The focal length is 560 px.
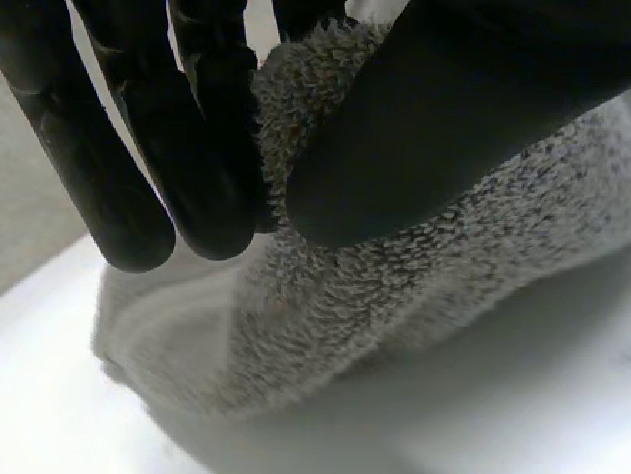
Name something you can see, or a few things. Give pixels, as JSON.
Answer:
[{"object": "towel", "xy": [401, 287]}]

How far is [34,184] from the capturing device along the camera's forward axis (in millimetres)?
673

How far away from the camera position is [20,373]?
1.355ft

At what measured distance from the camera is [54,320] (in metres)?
0.478

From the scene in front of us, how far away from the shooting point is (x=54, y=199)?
2.260 ft

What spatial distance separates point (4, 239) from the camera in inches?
25.91

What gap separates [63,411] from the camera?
32.8 centimetres

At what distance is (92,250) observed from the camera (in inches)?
24.54

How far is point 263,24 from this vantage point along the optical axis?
839 millimetres
